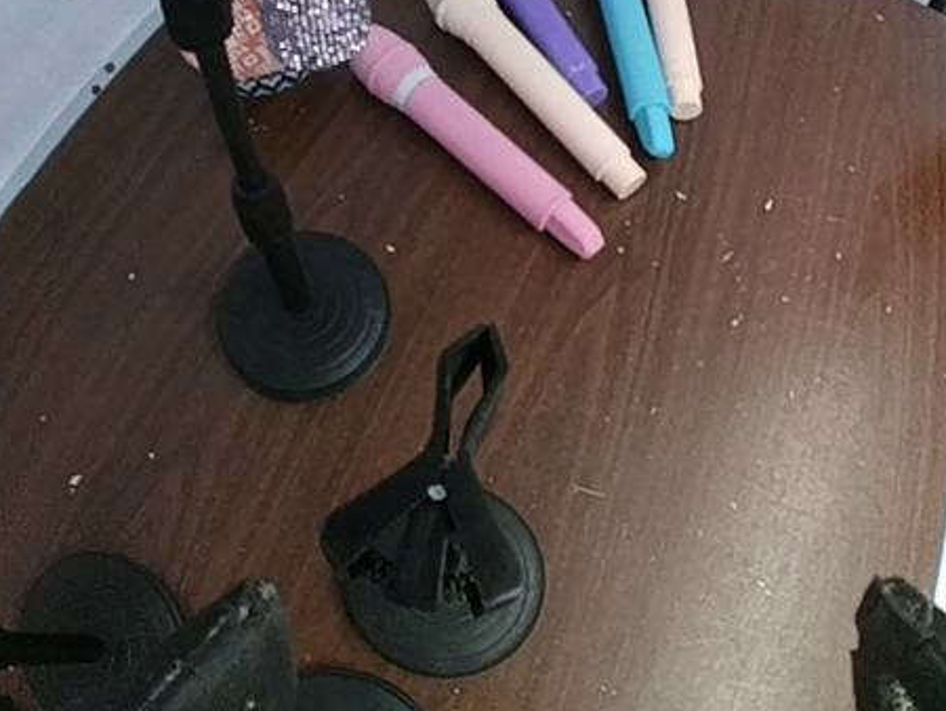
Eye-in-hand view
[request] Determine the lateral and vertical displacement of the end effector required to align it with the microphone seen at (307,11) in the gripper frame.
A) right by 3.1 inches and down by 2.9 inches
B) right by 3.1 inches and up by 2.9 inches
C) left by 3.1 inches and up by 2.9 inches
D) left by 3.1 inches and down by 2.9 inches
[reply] C
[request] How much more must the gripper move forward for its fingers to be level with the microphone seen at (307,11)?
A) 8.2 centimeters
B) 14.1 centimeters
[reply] B
